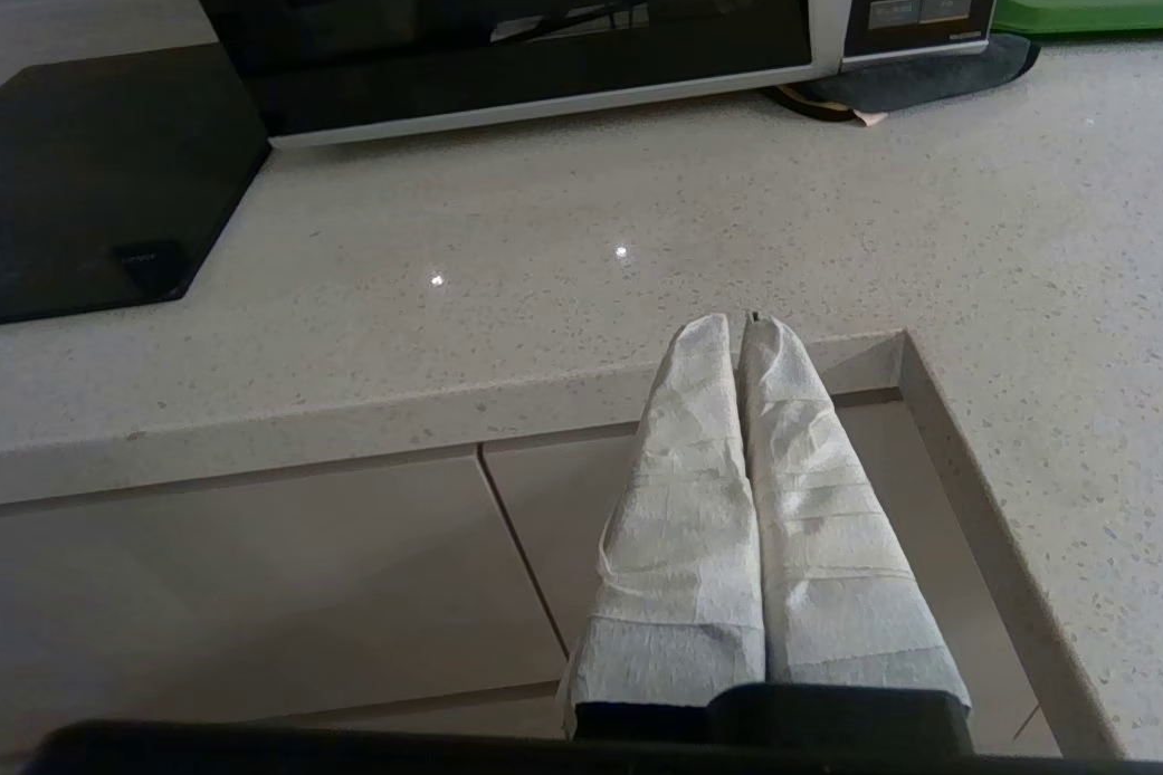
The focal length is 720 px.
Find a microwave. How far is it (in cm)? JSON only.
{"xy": [372, 55], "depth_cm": 43.9}
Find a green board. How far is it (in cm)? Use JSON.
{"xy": [1156, 10], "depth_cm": 51.2}
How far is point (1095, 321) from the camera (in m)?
0.324
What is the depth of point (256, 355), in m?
0.385
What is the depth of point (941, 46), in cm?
46.7
